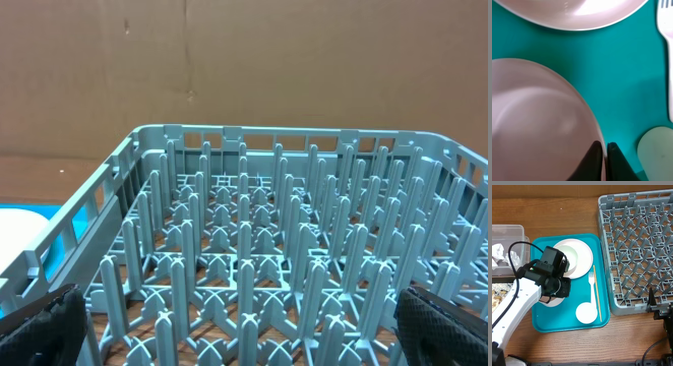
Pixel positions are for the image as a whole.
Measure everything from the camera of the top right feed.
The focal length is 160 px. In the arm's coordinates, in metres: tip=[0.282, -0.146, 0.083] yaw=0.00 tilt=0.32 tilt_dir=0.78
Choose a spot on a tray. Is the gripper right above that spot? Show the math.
Tray: at (629, 75)
Spot straight below the gripper: (585, 102)
Offset right in the picture ~ 0.050 m
Offset up in the picture ~ 0.029 m
Picture right, in the arm's axes = (cos(yaw), sin(yaw)) = (cos(0.00), sin(0.00)) = (1.000, 0.000)
Picture up, in the arm's axes = (-sin(yaw), cos(yaw)) = (0.000, 1.000)
Move = offset right * picture right + offset up * picture up = 0.050 * (1.000, 0.000) + 0.029 * (0.000, 1.000) = (0.050, 0.029) m
New position = tip + move = (0.282, -0.146) + (0.050, 0.029) = (0.332, -0.117) m
Length of the move = sqrt(0.050**2 + 0.029**2) = 0.058 m
Lined up (within 0.02 m)? 0.058 >= 0.02, so no
